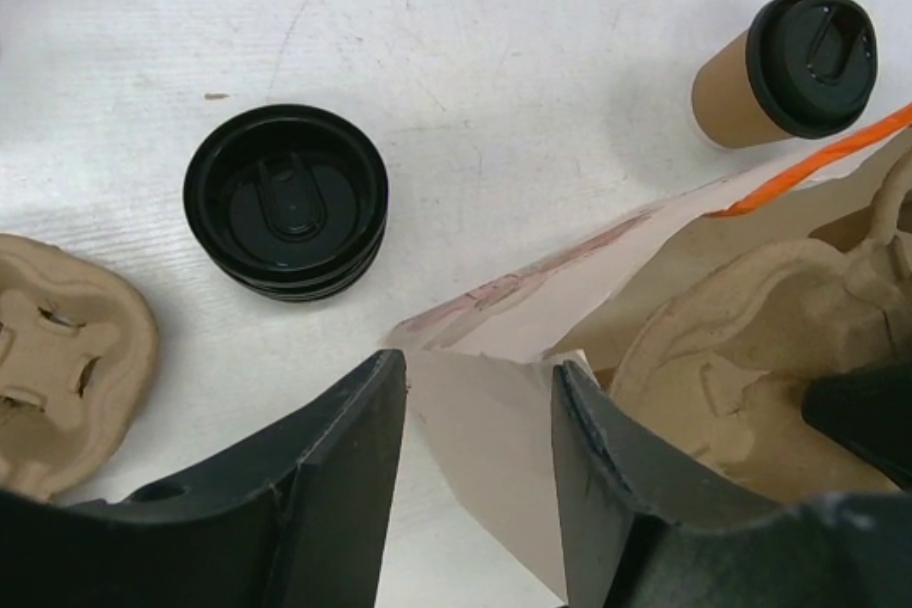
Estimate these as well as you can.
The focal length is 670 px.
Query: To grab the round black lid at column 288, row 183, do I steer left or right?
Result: Left.
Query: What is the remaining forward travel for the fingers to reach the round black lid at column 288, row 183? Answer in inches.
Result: 6.3 in.
